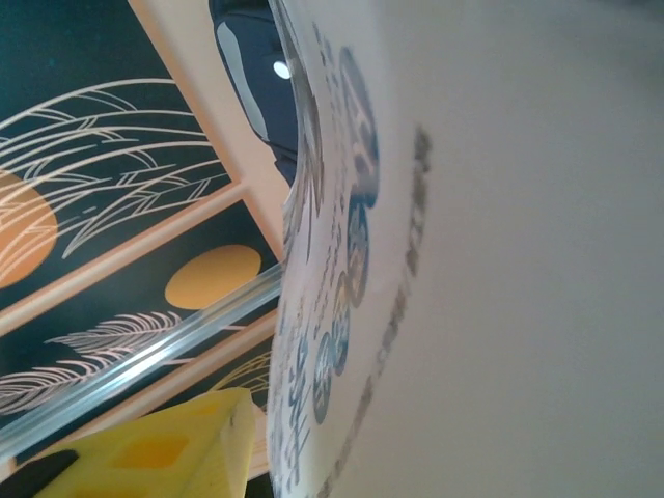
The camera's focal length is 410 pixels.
Please report the distance between the lens and point (233, 33).
It's roughly 31.2 centimetres from the lens.
the camera and point (210, 59) less than 60 centimetres apart? Write 1 for yes and 0 for no.
1
What's the camera's distance to point (189, 21)?
Depth: 40.2 centimetres.
Estimate the real-world distance between point (54, 168) and point (137, 116).
10.7 centimetres
Please tell me the depth of point (137, 116) as seen from the camera.
Around 45.3 centimetres.
